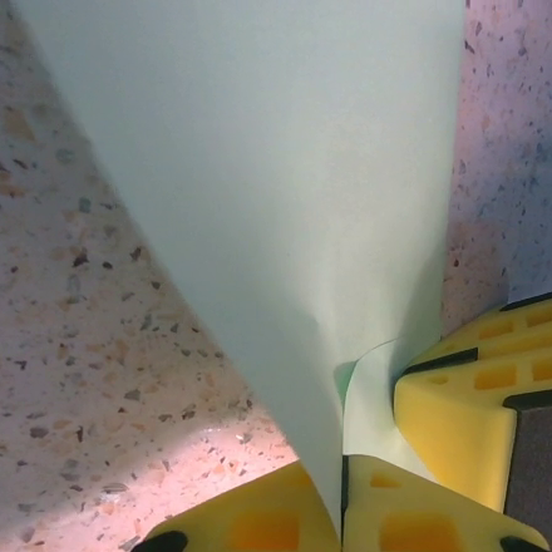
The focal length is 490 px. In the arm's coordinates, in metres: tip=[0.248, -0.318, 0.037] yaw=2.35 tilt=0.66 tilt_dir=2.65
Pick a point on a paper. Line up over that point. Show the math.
Paper: at (270, 137)
Going straight down, the gripper lands at: (282, 427)
Offset right in the picture: about 0.001 m
Offset up in the picture: about 0.064 m
Picture right, in the arm's axes = (cos(yaw), sin(yaw)) = (cos(2.35), sin(2.35)) = (-0.703, 0.711)
Picture up, in the arm's axes = (-sin(yaw), cos(yaw)) = (-0.711, -0.703)
Move = offset right * picture right + offset up * picture up = 0.001 * (-0.703, 0.711) + 0.064 * (-0.711, -0.703) = (-0.046, -0.044) m
Target = tip + move = (0.248, -0.318) + (-0.046, -0.044) = (0.202, -0.362) m
Length of the move = sqrt((-0.046)^2 + (-0.044)^2) = 0.064 m
Lined up before the move (within 0.02 m)? 0.064 >= 0.02, so no
